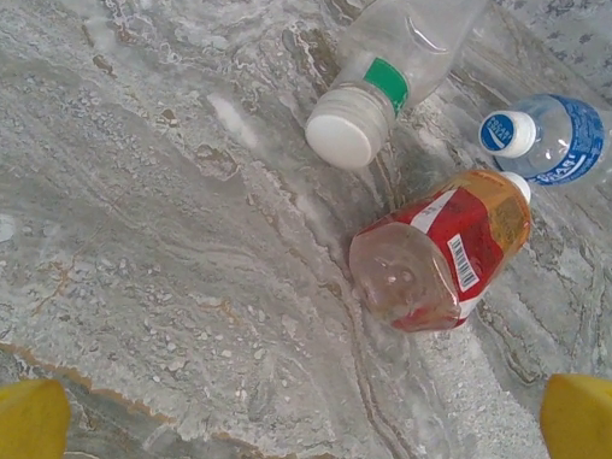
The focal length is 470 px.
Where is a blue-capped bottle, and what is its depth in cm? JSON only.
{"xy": [552, 140], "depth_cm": 31.6}
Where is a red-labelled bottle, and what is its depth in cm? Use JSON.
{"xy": [424, 264], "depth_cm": 20.8}
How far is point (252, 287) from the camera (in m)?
0.22
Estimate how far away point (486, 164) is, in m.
0.35
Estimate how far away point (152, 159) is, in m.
0.20
